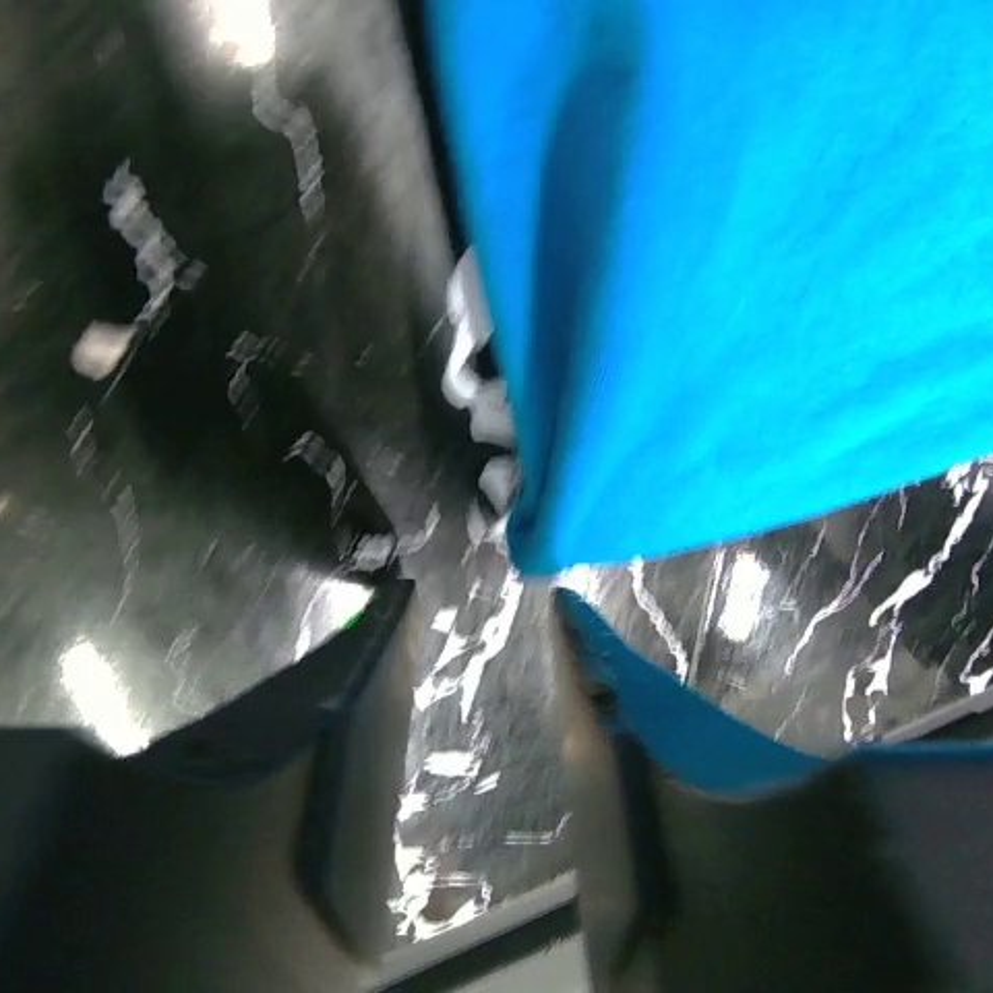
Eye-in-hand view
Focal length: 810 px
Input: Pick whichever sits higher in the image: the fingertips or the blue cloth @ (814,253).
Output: The blue cloth @ (814,253)
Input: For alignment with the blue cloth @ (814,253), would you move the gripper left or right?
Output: Right
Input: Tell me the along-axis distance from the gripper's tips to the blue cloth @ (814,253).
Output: Around 45 mm
